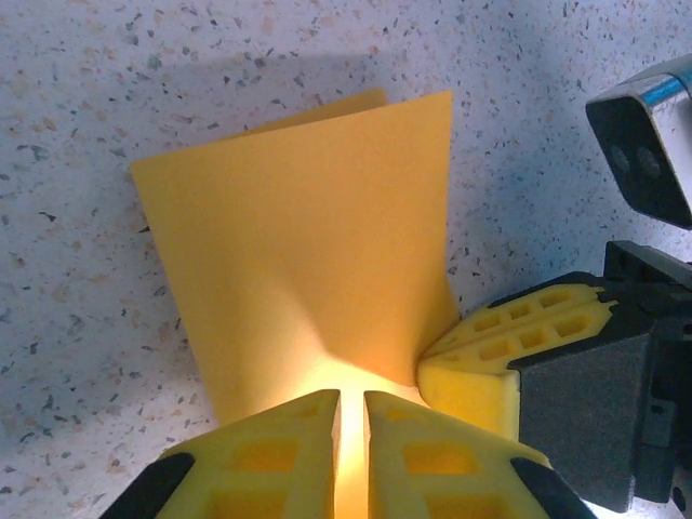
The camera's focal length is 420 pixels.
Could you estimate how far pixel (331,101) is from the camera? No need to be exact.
Looks like 13 cm.
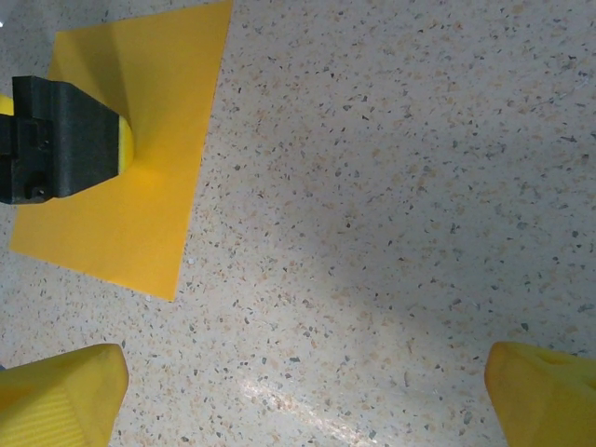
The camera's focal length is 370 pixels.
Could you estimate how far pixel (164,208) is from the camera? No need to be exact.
Looks like 23 cm.
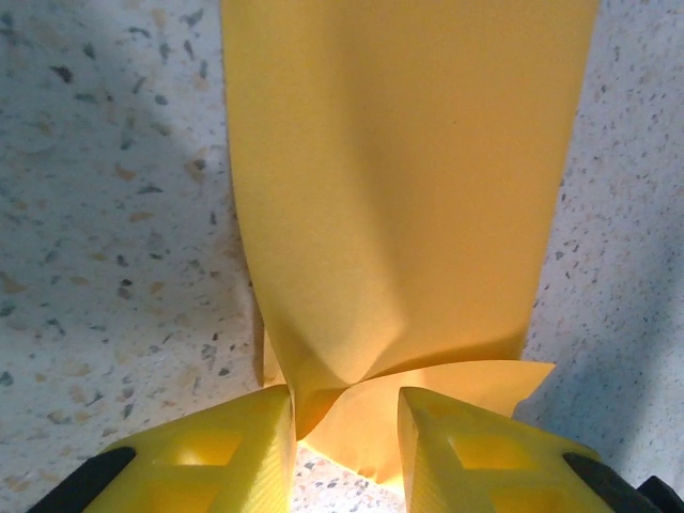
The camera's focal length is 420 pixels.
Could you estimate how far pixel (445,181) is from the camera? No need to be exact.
Looks like 11 cm.
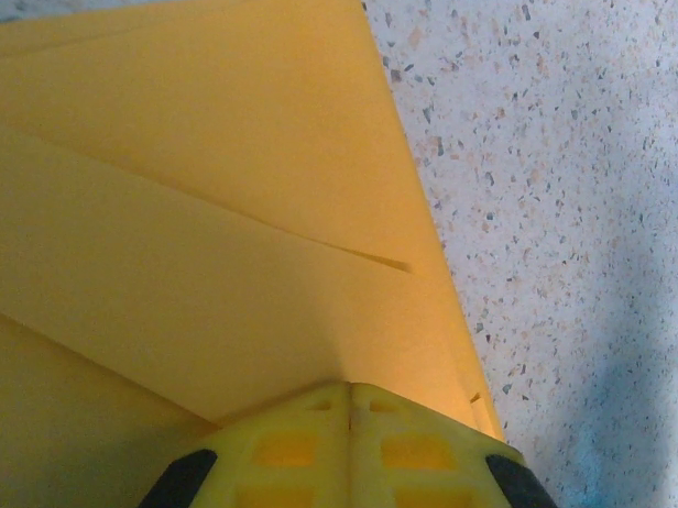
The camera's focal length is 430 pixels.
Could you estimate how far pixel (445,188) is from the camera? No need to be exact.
Looks like 11 cm.
